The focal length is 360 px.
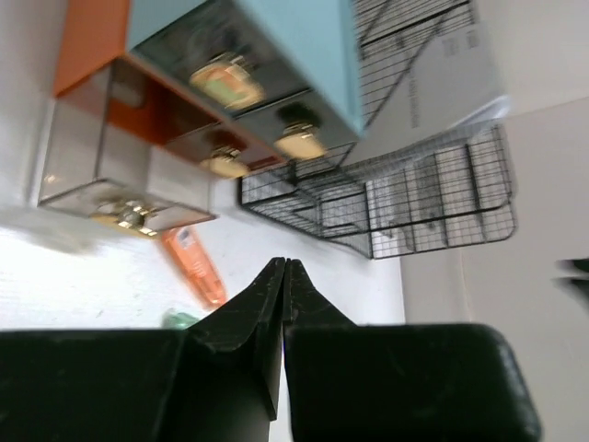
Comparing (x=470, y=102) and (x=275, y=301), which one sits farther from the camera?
(x=470, y=102)

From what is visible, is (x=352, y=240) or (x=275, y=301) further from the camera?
(x=352, y=240)

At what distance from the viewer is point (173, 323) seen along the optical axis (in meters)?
0.273

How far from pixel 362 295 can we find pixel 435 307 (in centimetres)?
29.5

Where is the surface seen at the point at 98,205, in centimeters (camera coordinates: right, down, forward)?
(-11.5, -1.2, 20.7)

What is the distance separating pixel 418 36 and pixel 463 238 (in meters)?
0.503

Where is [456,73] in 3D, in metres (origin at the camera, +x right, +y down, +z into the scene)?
(0.188, -0.181, 0.422)

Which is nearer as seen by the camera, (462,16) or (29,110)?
(29,110)

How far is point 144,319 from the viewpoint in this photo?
10.13 inches

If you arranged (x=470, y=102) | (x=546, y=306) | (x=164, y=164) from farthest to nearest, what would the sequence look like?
(x=546, y=306) → (x=470, y=102) → (x=164, y=164)

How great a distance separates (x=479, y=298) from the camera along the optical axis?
0.789 m

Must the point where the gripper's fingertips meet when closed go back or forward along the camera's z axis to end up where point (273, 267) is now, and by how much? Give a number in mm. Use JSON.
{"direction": "back", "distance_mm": 20}

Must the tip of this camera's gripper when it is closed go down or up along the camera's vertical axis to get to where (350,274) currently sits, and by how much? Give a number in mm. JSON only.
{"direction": "down", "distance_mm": 65}

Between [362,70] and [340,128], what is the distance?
0.291 m

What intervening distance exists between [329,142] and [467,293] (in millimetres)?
667

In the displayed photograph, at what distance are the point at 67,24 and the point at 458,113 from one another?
0.355 meters

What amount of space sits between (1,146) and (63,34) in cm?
9.0

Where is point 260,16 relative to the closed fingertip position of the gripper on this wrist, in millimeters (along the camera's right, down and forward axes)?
(-12, -118, 24)

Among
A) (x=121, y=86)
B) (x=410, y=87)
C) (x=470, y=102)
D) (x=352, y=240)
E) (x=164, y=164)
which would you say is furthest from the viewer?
(x=352, y=240)

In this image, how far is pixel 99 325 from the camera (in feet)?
0.751

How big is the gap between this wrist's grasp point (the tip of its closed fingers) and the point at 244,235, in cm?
22.9

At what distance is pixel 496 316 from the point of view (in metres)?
0.764

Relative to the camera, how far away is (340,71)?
272 mm

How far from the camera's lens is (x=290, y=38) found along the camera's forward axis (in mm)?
199

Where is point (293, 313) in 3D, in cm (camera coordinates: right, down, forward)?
(-0.1, 2.1, 8.6)

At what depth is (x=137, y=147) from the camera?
27.5 centimetres

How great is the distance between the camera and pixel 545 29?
0.624m
